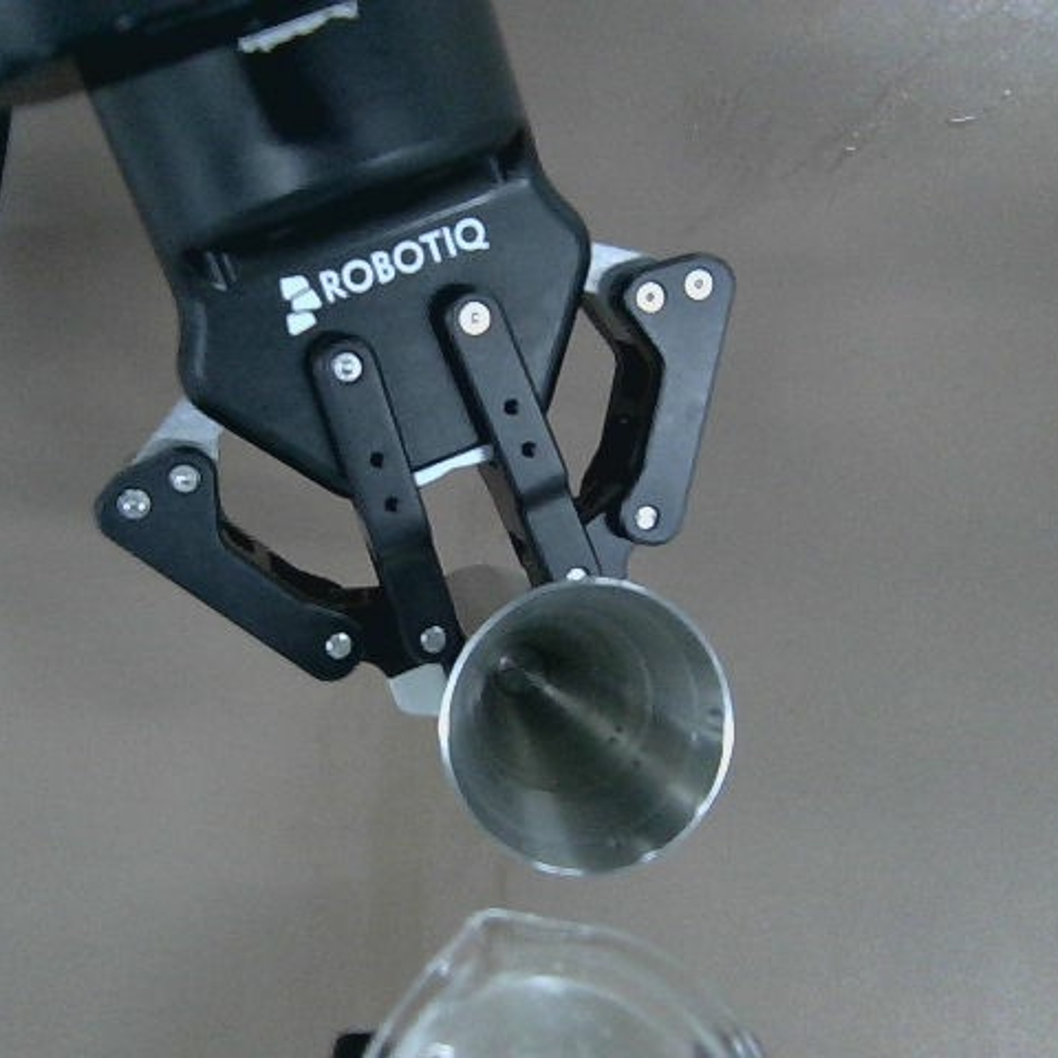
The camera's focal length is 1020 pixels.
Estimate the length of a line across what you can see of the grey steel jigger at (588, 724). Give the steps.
True size ≈ 4.4 cm
Endpoints: (486, 827), (688, 625)
Size in pixels = √((688 - 486)² + (827 - 625)²) = 286 px
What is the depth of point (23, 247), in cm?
38.4
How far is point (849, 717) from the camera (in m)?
0.36
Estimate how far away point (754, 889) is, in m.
0.35
